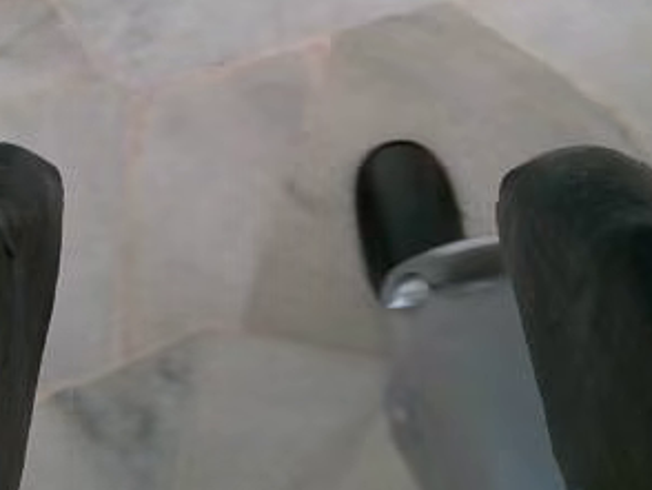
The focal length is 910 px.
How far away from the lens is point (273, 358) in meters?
0.64

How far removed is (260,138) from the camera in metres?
0.63

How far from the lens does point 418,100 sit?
62.6 centimetres

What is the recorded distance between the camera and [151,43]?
621mm

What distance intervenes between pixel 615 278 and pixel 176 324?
1.909 feet

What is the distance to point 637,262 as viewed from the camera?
0.07 m

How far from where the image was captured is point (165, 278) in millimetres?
638

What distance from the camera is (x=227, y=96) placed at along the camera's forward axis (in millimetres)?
625

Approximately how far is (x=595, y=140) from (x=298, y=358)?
252 millimetres

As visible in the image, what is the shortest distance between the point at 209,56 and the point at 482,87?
0.624 ft

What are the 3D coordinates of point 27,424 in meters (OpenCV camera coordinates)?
(-0.029, 0.017, 0.086)

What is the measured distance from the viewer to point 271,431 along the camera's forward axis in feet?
2.12

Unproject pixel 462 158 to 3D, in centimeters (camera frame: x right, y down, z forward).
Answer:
(9.2, -6.0, 63.0)

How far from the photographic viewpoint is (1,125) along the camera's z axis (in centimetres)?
62.8

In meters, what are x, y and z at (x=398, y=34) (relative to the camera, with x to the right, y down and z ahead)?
(0.049, -0.146, 0.621)

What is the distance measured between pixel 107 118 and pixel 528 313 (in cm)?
56.5
